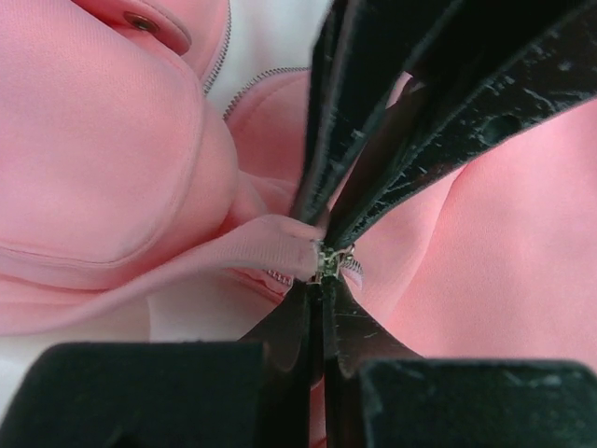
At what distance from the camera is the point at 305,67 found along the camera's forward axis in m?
0.22

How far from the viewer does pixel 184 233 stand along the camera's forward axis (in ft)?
0.45

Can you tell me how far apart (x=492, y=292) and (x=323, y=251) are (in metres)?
0.11

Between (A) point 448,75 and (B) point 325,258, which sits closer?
(A) point 448,75

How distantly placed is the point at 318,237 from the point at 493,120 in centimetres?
6.2

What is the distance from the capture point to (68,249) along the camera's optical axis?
0.14m

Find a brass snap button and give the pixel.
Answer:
(143,21)

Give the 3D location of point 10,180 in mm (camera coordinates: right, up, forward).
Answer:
(-91, 14, 132)

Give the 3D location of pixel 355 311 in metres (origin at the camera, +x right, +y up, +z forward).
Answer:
(0.014, -0.022, 0.099)

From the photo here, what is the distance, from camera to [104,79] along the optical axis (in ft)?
0.40

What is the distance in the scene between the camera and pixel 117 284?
0.490 feet

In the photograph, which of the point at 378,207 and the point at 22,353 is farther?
the point at 22,353

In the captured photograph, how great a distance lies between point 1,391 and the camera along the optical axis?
19.3 cm

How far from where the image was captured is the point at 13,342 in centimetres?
19.5

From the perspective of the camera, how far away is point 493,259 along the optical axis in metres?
0.20

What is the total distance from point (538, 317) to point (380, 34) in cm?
17.0

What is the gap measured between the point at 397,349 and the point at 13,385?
19.7 centimetres

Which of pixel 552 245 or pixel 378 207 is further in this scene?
pixel 552 245
